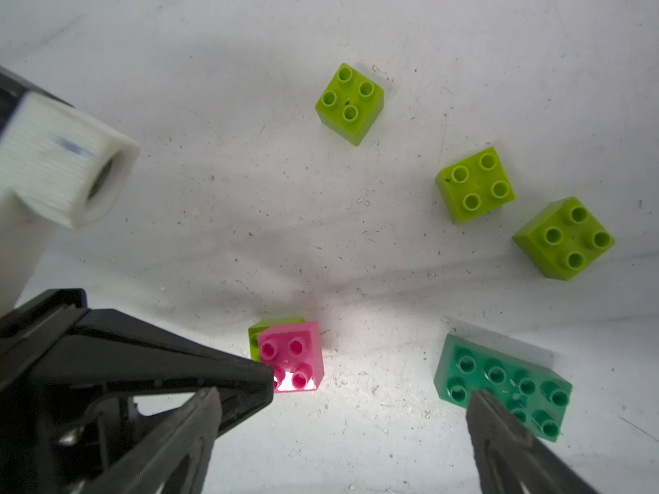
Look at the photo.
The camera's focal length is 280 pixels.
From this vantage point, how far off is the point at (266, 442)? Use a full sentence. Along the camera's viewing axis, the point at (266, 442) is 19.7 cm out.
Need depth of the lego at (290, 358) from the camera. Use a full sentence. The camera is separated from the lego at (290, 358) by 15.5 cm.
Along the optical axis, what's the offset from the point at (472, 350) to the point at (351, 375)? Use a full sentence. Relative to the point at (472, 350), the point at (351, 375) is further back by 3.3 cm.
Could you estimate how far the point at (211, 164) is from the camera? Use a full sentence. The distance between the lens and the point at (211, 164) is 21.5 cm.
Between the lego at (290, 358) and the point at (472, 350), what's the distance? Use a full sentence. The Euclidean distance from the lego at (290, 358) to the point at (472, 350) measures 10.2 cm.
